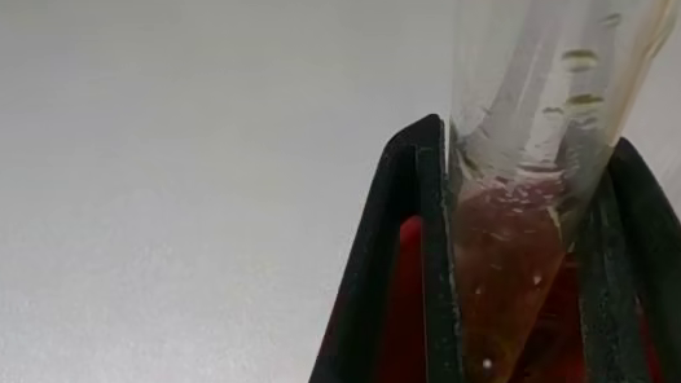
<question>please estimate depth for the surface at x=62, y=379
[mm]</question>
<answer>roughly 272 mm</answer>
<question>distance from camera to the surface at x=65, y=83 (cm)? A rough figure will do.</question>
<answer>roughly 32 cm</answer>
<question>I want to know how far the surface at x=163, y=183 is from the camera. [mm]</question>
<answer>roughly 296 mm</answer>
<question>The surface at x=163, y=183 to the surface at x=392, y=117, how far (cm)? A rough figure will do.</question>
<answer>roughly 8 cm</answer>
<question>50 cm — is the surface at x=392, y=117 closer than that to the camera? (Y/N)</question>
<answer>Y</answer>
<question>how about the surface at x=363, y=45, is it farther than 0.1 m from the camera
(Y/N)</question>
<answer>Y</answer>
